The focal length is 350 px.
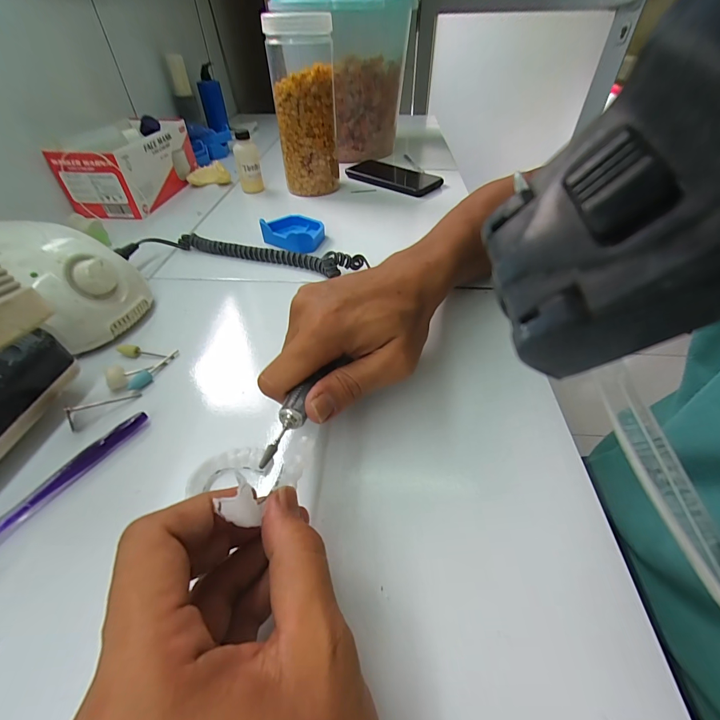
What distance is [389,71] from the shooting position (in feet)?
2.128

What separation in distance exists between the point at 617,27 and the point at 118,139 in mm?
1895

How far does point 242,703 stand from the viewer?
97mm

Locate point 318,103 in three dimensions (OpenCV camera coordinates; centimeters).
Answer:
(-5.7, -35.5, 48.3)

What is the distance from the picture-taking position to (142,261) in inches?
16.56

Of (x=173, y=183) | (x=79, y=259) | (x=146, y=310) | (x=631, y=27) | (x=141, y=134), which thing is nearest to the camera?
(x=79, y=259)

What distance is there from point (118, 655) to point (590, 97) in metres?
2.170

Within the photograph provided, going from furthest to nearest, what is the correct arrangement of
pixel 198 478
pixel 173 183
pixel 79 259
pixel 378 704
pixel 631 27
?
pixel 631 27, pixel 173 183, pixel 79 259, pixel 198 478, pixel 378 704

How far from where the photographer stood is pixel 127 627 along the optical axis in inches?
3.95

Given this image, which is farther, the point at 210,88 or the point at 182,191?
the point at 210,88

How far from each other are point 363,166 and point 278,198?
0.184 m

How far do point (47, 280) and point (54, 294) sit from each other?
0.038ft

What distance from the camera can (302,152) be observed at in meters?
0.520

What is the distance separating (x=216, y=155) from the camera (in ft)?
2.335

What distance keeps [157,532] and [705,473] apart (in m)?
0.323

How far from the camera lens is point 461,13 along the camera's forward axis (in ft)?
5.933

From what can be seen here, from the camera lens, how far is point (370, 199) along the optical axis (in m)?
0.576

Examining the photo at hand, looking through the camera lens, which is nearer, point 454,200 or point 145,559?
point 145,559

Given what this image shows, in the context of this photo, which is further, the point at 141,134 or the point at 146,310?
the point at 141,134

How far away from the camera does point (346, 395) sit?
21.2 cm

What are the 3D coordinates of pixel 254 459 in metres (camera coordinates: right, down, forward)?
(-0.069, 0.065, 0.227)

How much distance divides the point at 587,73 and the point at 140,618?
257.0 centimetres

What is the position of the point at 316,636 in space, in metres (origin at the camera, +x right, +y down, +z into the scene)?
(-0.014, 0.093, 0.117)
